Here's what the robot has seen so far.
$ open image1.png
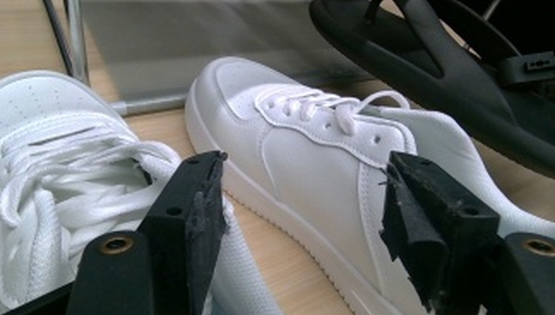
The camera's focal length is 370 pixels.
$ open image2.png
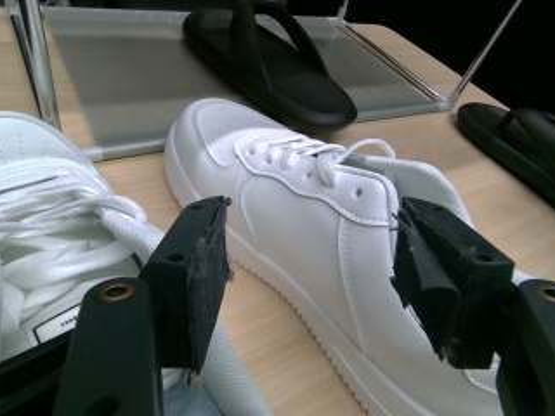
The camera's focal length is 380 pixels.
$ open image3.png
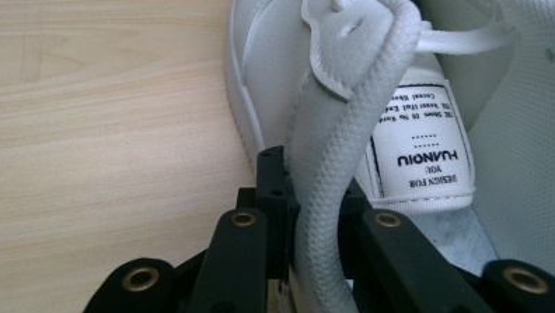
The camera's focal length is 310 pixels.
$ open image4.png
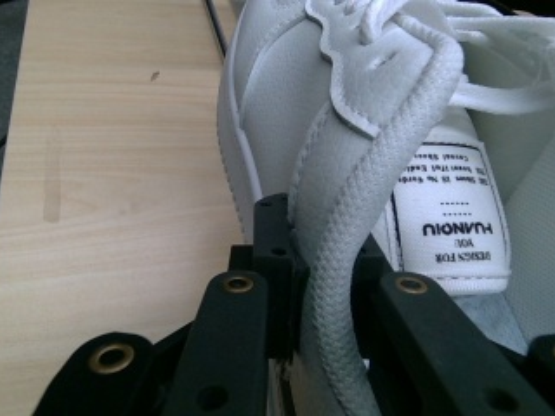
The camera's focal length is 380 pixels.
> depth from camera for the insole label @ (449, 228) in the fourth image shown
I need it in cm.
12.4 cm
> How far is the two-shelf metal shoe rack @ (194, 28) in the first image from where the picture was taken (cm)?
42.4 cm
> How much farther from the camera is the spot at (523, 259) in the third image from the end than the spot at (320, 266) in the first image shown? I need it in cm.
9.5 cm
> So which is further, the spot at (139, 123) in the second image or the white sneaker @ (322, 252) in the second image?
the spot at (139, 123) in the second image
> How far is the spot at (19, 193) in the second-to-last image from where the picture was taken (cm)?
13.6 cm
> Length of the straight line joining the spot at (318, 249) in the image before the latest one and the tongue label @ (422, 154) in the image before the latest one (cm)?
5.9 cm
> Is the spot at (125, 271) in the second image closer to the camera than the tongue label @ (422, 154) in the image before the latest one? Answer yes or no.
no
